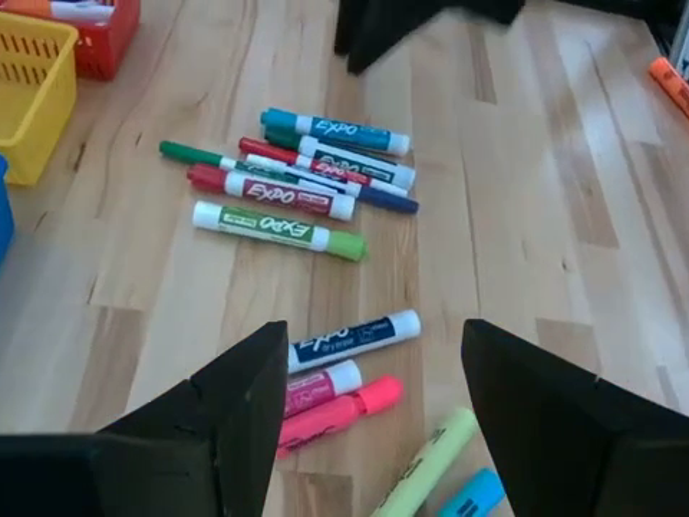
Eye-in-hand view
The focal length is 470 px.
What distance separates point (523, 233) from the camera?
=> It's roughly 37.9 centimetres from the lens.
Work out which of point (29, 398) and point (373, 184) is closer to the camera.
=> I'd say point (29, 398).
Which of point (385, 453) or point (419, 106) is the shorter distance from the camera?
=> Point (385, 453) is closest.
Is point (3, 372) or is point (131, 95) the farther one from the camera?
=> Point (131, 95) is the more distant one.
